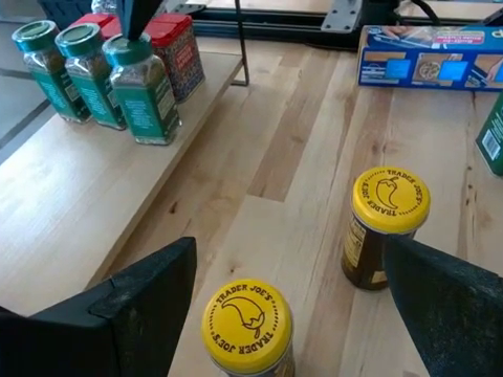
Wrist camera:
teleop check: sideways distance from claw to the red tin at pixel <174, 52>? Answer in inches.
Roughly 4 in to the left for the red tin at pixel <174, 52>.

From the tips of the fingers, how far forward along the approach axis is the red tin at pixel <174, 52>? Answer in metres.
Around 0.32 m to go.

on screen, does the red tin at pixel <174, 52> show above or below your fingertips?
In the photo, the red tin at pixel <174, 52> is above the fingertips.

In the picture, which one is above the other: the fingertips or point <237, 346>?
The fingertips appear above point <237, 346> in the picture.

